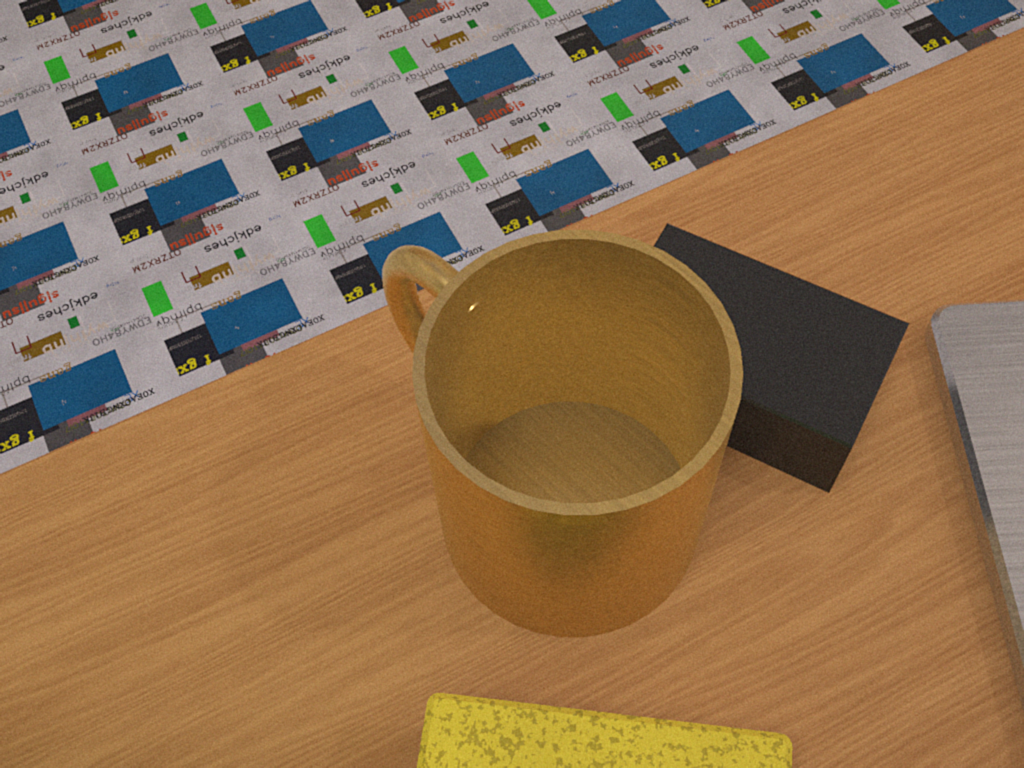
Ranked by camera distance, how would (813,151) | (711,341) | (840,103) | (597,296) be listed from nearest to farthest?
(711,341) < (597,296) < (813,151) < (840,103)

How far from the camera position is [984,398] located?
1.229 feet

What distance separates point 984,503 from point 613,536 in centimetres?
14.1

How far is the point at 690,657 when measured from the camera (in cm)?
34.8

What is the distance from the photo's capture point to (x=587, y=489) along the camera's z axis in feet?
1.22

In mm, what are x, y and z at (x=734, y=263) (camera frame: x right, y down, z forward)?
(71, -39, 376)

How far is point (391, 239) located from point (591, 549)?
3.077 ft

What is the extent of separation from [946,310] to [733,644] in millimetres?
136

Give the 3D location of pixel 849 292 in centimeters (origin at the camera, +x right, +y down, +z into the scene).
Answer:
(11.8, -3.2, 41.0)

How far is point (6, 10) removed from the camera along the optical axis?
1.37 meters

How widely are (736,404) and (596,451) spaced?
100mm

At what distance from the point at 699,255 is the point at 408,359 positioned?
10.4 cm

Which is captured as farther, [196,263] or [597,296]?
[196,263]

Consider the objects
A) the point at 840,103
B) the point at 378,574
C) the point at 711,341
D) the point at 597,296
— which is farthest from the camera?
the point at 840,103

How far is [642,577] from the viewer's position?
1.046ft

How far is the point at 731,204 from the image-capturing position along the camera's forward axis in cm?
43.0

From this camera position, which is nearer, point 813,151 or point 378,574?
point 378,574

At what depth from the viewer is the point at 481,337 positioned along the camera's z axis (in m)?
0.33

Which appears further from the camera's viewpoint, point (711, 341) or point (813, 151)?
point (813, 151)

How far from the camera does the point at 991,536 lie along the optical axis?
1.159 feet

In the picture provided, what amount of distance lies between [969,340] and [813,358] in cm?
6.4

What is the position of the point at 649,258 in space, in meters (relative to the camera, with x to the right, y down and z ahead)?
(0.036, -0.033, 0.306)

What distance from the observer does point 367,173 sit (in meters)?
1.24
